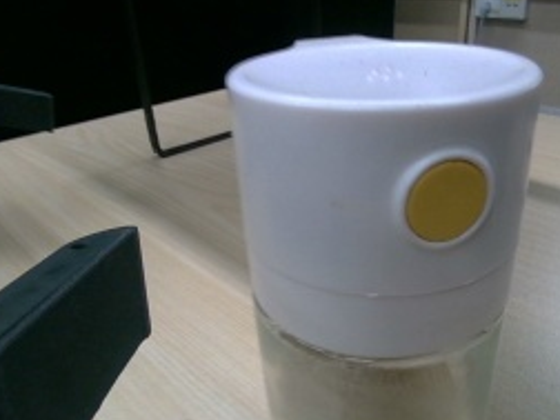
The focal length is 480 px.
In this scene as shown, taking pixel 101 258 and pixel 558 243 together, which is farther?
pixel 558 243

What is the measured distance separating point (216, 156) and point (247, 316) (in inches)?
9.40

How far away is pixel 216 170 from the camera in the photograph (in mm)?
433

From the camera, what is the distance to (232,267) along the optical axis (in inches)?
11.60

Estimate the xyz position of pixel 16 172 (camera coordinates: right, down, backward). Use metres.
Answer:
(-0.233, -0.034, -0.458)

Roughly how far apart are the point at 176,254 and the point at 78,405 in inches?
9.34

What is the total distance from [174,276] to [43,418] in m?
0.224

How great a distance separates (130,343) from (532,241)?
27.3 cm

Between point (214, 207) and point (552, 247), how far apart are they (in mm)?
234

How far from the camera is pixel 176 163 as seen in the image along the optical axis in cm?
45.4

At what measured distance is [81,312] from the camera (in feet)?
0.251

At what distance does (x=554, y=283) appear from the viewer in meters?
0.252

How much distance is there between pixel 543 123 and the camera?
0.491 m

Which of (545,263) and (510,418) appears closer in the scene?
(510,418)

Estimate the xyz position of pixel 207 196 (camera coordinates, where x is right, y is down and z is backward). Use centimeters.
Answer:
(-5.5, -1.0, -38.7)

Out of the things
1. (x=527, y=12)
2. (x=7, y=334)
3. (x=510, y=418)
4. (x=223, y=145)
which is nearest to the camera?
(x=7, y=334)

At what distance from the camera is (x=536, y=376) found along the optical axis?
0.649 feet

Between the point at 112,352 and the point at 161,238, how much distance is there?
25.2 cm

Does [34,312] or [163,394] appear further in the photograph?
[163,394]

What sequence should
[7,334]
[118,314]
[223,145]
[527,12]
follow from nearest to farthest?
1. [7,334]
2. [118,314]
3. [223,145]
4. [527,12]

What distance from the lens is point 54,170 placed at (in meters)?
0.460

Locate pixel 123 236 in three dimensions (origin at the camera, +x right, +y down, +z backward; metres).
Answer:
(-0.028, 0.005, -0.090)

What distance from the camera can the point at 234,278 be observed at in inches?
11.16
